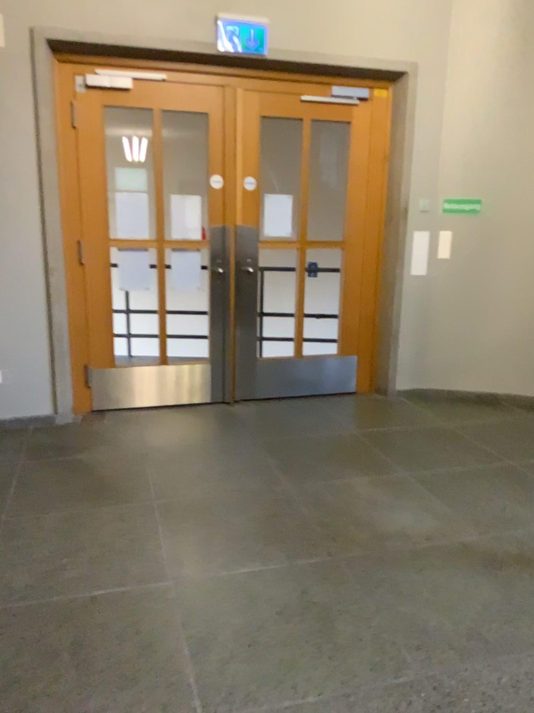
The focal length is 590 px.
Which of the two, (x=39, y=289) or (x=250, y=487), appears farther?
(x=39, y=289)

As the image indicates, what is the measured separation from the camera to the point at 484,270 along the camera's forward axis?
177 inches

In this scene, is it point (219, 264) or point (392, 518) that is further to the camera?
point (219, 264)

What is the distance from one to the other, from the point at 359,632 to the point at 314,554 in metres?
0.49

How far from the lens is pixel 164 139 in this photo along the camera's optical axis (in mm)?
3988

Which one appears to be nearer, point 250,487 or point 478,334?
point 250,487

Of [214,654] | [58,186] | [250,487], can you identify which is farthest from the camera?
[58,186]

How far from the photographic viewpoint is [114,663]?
185 cm

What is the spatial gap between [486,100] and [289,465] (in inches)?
118

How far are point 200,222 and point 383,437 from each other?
1.96 meters

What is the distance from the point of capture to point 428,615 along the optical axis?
2100mm

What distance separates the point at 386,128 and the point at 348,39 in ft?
2.16

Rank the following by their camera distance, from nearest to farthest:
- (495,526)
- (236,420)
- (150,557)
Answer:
1. (150,557)
2. (495,526)
3. (236,420)

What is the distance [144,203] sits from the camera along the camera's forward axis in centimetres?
406

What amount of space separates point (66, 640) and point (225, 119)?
3.33m

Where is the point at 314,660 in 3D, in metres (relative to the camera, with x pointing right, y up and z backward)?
(0.15, -0.99, -1.88)

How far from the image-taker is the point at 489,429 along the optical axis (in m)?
4.03

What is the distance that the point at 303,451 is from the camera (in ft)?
11.8

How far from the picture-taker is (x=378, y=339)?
4.64 metres

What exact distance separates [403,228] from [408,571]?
2.74 meters

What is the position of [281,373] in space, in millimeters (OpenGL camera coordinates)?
(117, -191, -4586)

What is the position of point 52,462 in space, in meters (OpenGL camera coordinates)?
(-1.21, -0.65, -3.35)

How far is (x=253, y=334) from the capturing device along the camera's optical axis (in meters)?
4.45
